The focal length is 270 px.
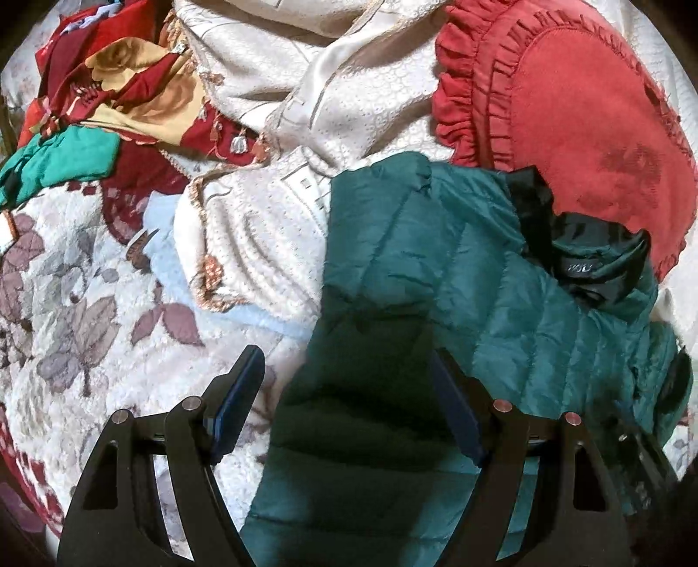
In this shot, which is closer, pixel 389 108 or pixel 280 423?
pixel 280 423

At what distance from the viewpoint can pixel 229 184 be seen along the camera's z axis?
225 millimetres

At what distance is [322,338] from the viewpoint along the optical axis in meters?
0.175

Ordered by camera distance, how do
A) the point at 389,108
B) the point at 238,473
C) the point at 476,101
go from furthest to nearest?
the point at 389,108
the point at 476,101
the point at 238,473

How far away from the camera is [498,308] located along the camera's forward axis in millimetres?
178

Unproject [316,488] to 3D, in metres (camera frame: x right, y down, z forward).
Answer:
(-0.016, 0.111, 0.116)

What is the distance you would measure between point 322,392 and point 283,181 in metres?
0.173

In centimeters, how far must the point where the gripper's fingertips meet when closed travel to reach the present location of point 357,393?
4.0

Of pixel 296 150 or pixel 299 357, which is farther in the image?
pixel 296 150

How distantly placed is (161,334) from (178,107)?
348 mm

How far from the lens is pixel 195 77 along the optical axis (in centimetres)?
28.0

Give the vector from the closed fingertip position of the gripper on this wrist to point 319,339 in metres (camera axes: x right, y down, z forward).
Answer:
(-0.017, 0.001, 0.045)

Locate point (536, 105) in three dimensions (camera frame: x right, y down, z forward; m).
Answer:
(0.152, -0.144, 0.137)

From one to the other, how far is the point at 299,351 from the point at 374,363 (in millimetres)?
69

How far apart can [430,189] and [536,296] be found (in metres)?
0.128

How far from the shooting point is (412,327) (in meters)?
0.168

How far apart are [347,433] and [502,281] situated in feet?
0.516

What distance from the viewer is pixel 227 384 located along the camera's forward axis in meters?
0.082

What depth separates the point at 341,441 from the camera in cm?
13.6

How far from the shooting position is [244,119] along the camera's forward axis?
0.867 feet

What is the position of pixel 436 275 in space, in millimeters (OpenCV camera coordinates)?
(63, -7, 182)

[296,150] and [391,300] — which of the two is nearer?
[391,300]

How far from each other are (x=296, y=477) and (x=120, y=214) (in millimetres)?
349

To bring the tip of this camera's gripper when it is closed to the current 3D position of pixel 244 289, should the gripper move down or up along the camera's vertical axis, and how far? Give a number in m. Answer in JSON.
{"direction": "up", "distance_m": 0.032}

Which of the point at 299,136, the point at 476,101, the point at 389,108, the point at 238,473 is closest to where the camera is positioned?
the point at 238,473

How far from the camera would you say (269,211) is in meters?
0.201

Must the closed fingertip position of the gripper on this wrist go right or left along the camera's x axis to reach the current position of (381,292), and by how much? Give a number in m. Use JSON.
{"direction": "right", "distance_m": 0.024}
